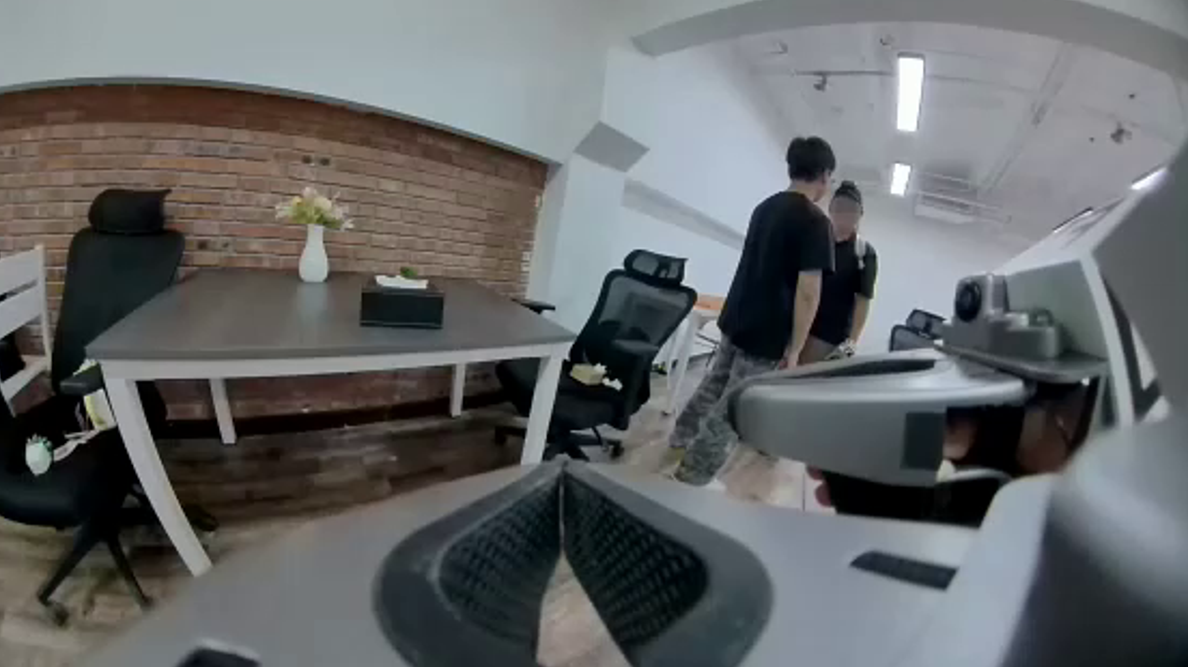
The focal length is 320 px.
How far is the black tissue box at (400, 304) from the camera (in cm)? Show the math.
Physical span ≈ 19.8 cm
Endpoints: (363, 300), (442, 309)
Span in the image = √((442 − 363)² + (309 − 300)²) = 80 px
Distance from the camera = focal length × physical span / span in the image = 320 × 19.8 / 80 = 79.2 cm
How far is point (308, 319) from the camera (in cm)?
68.4
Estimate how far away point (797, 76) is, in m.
2.28
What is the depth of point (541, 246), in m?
1.73
